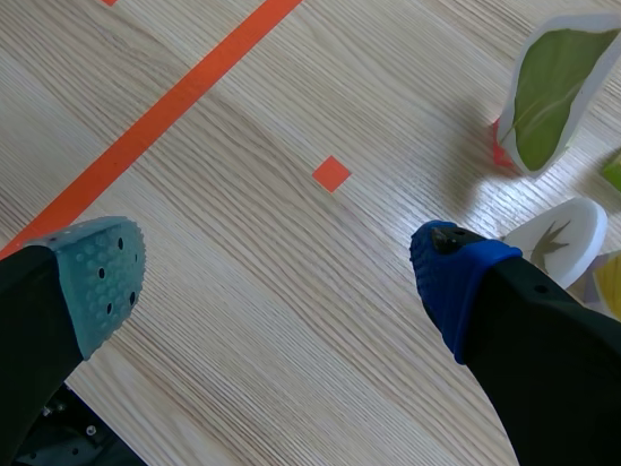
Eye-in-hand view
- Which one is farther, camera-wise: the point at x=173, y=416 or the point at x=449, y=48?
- the point at x=449, y=48
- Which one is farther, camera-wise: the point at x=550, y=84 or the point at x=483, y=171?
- the point at x=483, y=171
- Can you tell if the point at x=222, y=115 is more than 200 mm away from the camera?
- yes
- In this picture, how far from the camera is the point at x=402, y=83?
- around 328 mm
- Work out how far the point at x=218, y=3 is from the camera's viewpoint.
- around 334 mm
